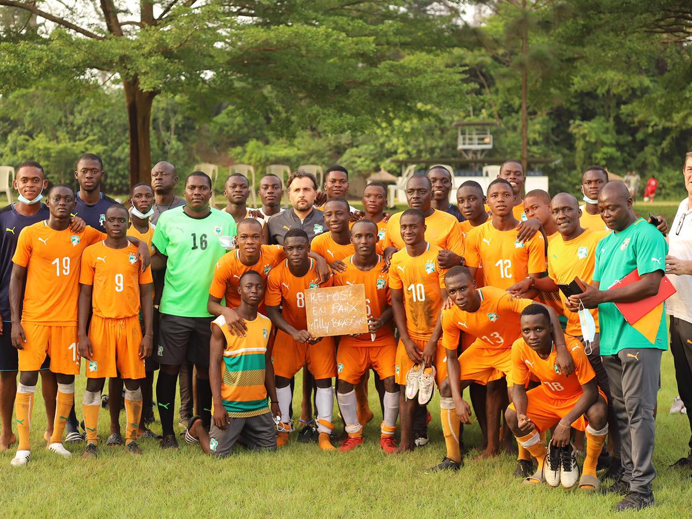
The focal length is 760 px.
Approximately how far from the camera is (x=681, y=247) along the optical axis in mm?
5878

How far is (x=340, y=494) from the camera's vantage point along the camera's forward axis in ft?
18.4

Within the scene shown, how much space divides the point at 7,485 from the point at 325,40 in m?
12.9

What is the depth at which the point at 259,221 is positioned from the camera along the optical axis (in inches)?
264

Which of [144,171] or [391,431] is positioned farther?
[144,171]

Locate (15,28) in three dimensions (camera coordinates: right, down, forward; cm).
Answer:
(-764, -535, 1779)

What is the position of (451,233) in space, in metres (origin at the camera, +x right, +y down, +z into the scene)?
(0.92, -0.22, 6.65)

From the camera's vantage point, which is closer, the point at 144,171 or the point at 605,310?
the point at 605,310

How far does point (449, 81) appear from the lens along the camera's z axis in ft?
66.0

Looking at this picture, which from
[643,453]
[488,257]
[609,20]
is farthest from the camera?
[609,20]

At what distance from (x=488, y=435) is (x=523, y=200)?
2.07 metres

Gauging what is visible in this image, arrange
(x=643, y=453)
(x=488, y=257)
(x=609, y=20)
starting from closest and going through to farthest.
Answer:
(x=643, y=453) < (x=488, y=257) < (x=609, y=20)

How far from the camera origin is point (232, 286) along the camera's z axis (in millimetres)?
6825

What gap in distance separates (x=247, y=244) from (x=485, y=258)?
6.60 feet

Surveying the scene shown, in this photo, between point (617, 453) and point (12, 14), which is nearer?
point (617, 453)

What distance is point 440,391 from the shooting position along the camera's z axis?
20.8ft

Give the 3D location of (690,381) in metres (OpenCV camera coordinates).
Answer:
(2.72, 0.97, 5.99)

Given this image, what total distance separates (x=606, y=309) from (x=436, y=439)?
2328 mm

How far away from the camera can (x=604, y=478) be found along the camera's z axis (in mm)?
5845

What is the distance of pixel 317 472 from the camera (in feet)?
20.1

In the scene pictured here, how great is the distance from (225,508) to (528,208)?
135 inches

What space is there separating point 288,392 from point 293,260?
1.37 metres

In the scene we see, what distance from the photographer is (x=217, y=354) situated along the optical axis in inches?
259
